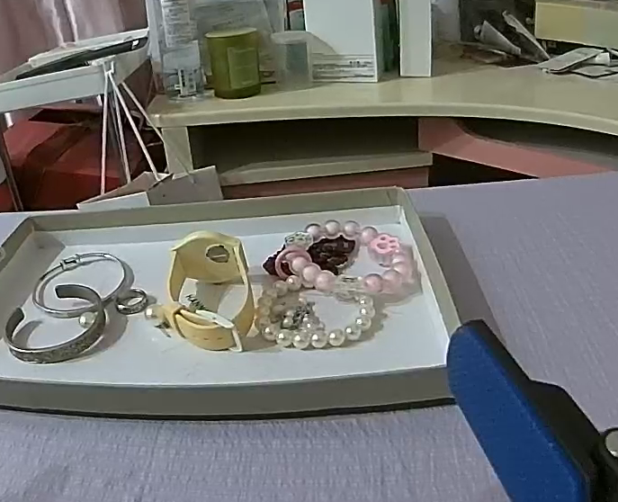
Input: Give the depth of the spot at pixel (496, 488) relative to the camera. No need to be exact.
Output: Roughly 21 cm
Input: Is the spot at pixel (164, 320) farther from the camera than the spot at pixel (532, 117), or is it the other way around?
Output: The spot at pixel (532, 117)
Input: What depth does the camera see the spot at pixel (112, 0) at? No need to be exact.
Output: Roughly 94 cm
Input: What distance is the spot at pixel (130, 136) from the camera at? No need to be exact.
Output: Roughly 72 cm
